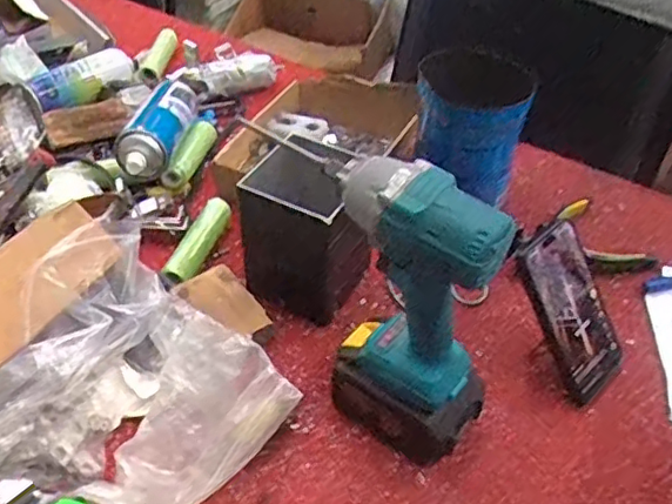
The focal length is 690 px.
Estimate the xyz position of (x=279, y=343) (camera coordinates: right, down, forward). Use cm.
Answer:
(-5.4, 8.7, 65.9)

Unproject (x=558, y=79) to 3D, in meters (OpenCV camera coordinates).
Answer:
(0.329, -0.256, 1.050)

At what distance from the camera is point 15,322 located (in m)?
0.54

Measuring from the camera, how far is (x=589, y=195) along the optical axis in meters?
0.70

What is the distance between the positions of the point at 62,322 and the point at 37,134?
29.5cm

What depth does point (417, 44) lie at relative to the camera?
45.40 inches

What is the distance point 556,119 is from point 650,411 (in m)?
0.70

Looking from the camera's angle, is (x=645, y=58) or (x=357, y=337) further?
(x=645, y=58)

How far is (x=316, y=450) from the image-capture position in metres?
0.58

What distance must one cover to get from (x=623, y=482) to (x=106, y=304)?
438 mm

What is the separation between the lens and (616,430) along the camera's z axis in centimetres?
57.6

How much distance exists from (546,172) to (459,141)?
0.10 metres

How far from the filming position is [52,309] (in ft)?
1.82

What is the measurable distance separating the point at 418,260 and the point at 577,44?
0.63 metres

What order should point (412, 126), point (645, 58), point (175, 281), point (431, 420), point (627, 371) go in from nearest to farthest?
point (431, 420), point (627, 371), point (175, 281), point (412, 126), point (645, 58)

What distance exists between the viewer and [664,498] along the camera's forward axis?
53.3cm

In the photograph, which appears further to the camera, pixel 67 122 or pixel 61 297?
pixel 67 122

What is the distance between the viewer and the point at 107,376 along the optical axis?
60.0 centimetres

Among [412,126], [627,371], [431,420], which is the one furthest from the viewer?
[412,126]

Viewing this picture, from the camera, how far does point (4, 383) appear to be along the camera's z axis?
1.754 feet

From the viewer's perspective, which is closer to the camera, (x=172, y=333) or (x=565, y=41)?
(x=172, y=333)

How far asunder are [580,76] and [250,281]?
0.63m

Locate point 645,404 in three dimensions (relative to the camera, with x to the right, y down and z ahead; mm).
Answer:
(254, 125, 586)
